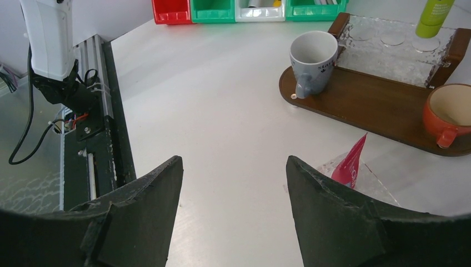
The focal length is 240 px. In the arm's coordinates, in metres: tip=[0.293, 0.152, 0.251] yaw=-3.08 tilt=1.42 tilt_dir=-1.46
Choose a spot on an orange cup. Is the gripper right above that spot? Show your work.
Orange cup: pixel (447, 109)
Going straight down, the gripper lands at: (282, 223)
Gap right in the picture ≈ 0.230 m
Gap up in the picture ≈ 0.119 m
Picture right, in the arm's axes = (cos(yaw), sin(yaw)) = (cos(-3.08), sin(-3.08)) = (-0.998, -0.062)
Picture up, in the arm's axes = (-sin(yaw), cos(yaw)) = (0.062, -0.998)
Move = gap right × picture right + gap up × picture up = 0.230 × (-0.998, -0.062) + 0.119 × (0.062, -0.998) = (-0.222, -0.133) m
Target = tip + move = (0.293, 0.152) + (-0.222, -0.133) = (0.071, 0.019) m
Distance to move = √((-0.222)² + (-0.133)²) = 0.259 m
Lined up (within 0.02 m)? 0.259 ≥ 0.02, so no
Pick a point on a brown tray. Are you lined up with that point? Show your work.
Brown tray: pixel (375, 103)
Going straight down, the gripper lands at: (282, 223)
Gap right in the picture ≈ 0.166 m
Gap up in the picture ≈ 0.171 m
Picture right, in the arm's axes = (cos(yaw), sin(yaw)) = (cos(-3.08), sin(-3.08)) = (-0.998, -0.062)
Picture up, in the arm's axes = (-sin(yaw), cos(yaw)) = (0.062, -0.998)
Move = gap right × picture right + gap up × picture up = 0.166 × (-0.998, -0.062) + 0.171 × (0.062, -0.998) = (-0.155, -0.181) m
Target = tip + move = (0.293, 0.152) + (-0.155, -0.181) = (0.138, -0.029) m
Distance to move = √((-0.155)² + (-0.181)²) = 0.238 m
Lined up (within 0.02 m)? 0.238 ≥ 0.02, so no
